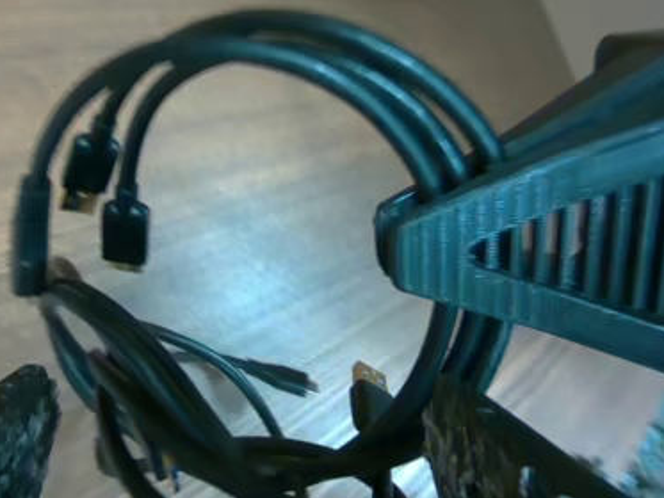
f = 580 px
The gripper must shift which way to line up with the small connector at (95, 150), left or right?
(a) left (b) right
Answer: (a) left
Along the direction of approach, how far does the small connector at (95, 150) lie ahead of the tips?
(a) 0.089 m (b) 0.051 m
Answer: (a) 0.089 m
